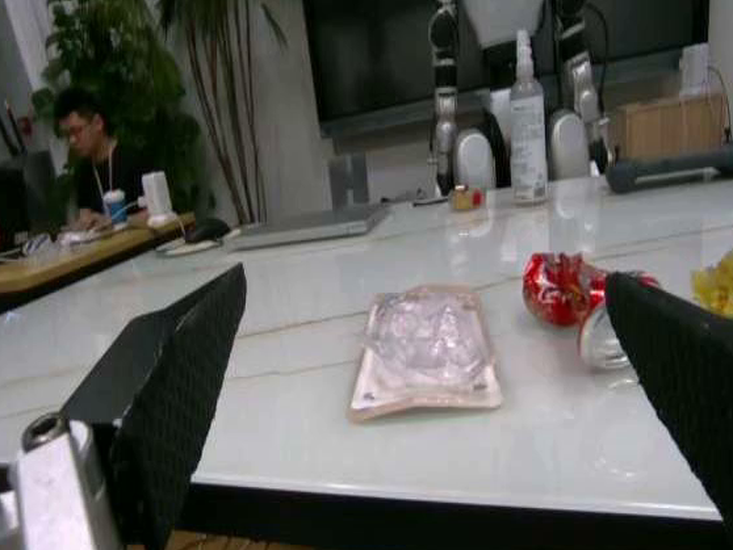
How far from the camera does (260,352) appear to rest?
0.427 metres

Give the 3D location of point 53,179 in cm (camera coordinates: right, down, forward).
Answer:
(-205.1, -47.1, 283.3)

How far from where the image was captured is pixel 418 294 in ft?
1.446

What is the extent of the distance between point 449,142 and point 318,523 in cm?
95.6

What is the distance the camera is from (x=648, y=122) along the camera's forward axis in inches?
72.38

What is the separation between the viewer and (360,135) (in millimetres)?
2638

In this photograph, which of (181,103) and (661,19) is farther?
(181,103)

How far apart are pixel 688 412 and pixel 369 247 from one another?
0.608m

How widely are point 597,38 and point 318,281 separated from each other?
1.992 metres

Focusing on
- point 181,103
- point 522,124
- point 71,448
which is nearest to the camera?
point 71,448

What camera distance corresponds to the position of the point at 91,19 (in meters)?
2.577

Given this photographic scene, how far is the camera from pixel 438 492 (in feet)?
0.755

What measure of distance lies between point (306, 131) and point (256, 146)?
1.052 feet

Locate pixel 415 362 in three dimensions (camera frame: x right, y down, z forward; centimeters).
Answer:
(3.9, 5.2, 33.2)

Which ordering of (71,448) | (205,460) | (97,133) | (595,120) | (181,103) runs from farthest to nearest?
(181,103), (97,133), (595,120), (205,460), (71,448)

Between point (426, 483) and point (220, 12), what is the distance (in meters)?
2.704

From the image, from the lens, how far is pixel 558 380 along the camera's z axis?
29.1 centimetres

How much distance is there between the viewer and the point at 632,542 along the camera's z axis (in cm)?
19.5

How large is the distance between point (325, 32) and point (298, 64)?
0.936 feet

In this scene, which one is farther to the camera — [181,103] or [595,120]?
[181,103]

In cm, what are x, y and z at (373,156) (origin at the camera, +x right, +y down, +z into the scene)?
(4.7, -54.7, 263.6)

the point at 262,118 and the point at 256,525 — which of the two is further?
the point at 262,118

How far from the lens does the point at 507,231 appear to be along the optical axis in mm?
621
